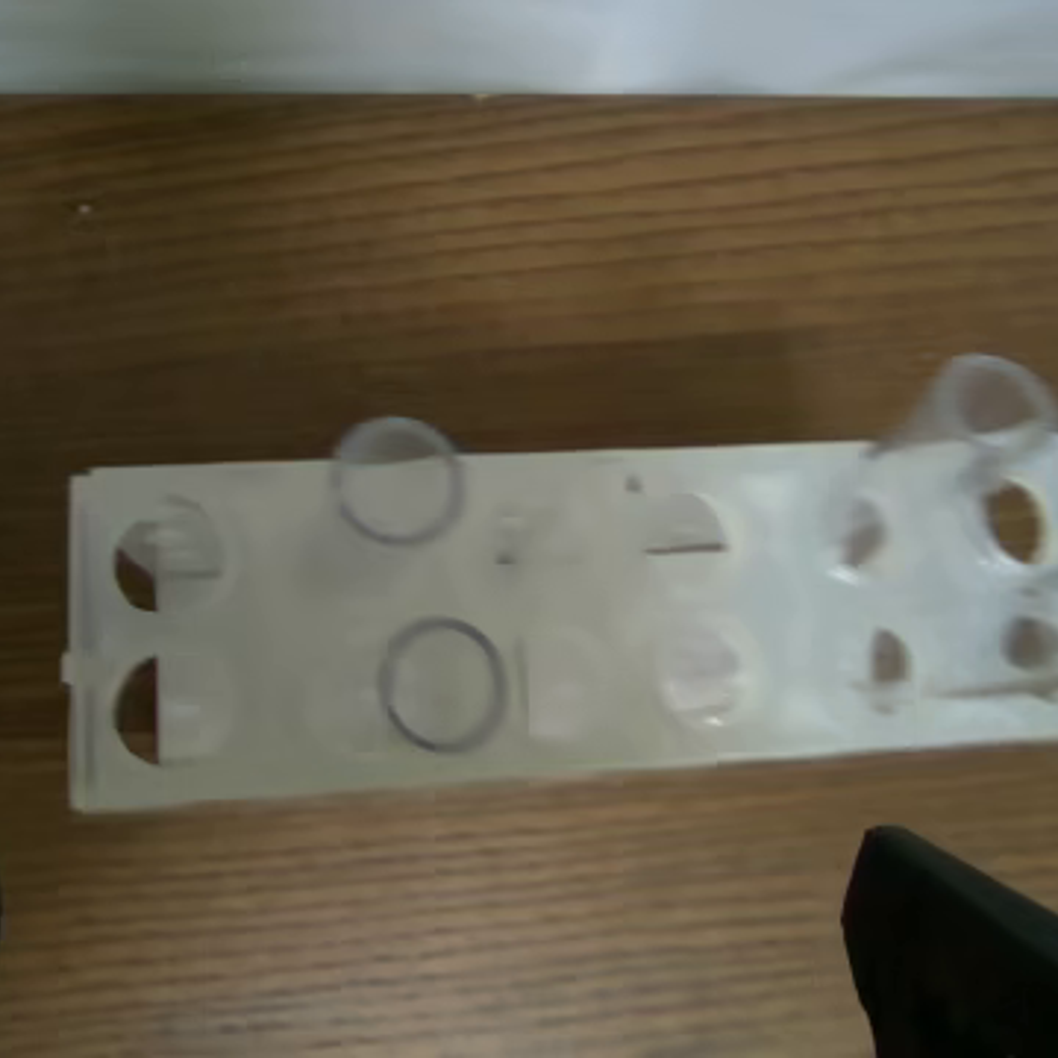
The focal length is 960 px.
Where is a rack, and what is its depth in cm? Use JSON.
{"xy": [583, 636], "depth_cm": 16.0}
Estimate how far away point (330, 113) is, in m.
0.28
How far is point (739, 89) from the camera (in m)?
0.29
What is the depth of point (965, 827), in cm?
24.9
